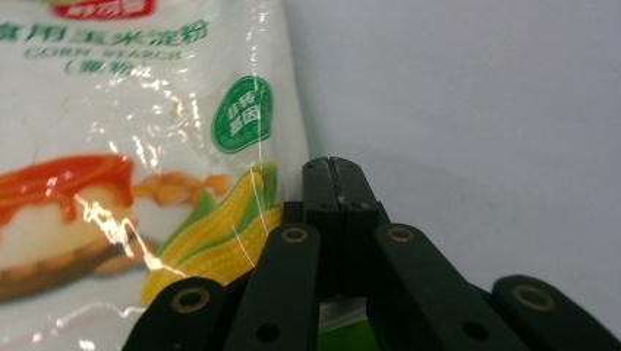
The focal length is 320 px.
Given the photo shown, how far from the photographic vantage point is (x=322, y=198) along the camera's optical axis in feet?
0.273

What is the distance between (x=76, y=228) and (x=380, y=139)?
11.7 cm

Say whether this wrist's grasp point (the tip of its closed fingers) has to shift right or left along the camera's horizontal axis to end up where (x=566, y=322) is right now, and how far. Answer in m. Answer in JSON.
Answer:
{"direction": "right", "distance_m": 0.033}

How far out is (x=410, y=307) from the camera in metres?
0.056

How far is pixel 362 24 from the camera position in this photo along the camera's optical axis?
0.144m

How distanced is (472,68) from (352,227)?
9.7 cm

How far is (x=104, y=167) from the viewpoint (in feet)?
0.386

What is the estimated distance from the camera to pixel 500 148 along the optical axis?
0.406 ft

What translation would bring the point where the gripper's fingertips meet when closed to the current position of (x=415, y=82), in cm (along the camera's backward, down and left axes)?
(-2.2, -4.6, -3.6)

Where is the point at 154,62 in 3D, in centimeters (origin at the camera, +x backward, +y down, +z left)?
(-13.8, -4.9, 6.8)

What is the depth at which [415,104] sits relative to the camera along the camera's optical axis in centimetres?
13.3

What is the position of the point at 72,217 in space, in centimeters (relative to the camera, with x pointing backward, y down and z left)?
(-11.1, 1.5, 8.3)

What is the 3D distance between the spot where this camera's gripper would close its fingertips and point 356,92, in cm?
5.2

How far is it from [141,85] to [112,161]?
0.037 metres

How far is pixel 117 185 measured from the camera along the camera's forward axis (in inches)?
4.53

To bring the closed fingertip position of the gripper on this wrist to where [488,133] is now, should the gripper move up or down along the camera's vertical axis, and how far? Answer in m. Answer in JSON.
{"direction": "up", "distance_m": 0.023}

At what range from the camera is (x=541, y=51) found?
12.7 cm

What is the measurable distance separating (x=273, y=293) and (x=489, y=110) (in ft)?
0.379

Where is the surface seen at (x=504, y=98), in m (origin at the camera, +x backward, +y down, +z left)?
(-0.127, -0.031, -0.078)

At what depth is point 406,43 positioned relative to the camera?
13.9 cm

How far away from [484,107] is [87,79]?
16.6cm

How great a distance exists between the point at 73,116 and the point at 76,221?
4.6 cm
